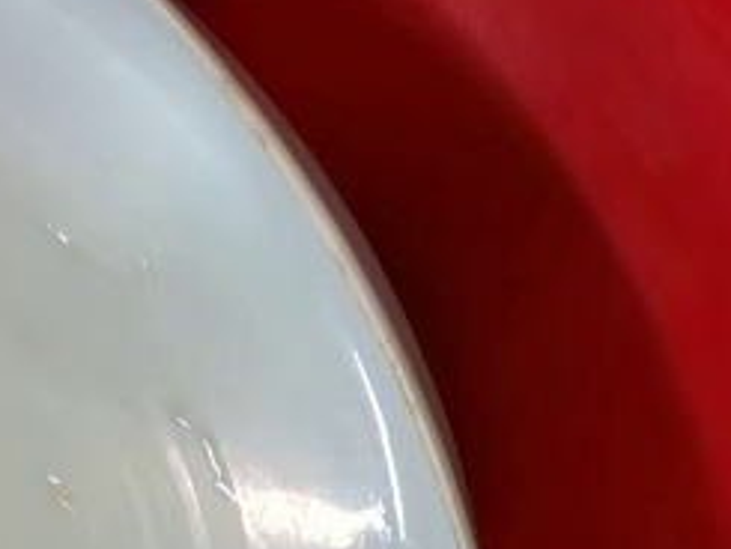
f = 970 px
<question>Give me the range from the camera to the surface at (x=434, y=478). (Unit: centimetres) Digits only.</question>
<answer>10.1</answer>
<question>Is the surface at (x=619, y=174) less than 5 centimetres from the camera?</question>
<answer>No.</answer>
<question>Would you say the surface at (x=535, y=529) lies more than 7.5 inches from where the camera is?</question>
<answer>No.</answer>
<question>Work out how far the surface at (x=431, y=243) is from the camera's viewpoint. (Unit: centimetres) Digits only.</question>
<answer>10.2</answer>
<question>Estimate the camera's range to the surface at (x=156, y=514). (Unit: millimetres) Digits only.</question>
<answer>119</answer>
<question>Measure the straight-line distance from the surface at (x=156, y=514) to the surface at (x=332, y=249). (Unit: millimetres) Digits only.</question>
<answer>43</answer>
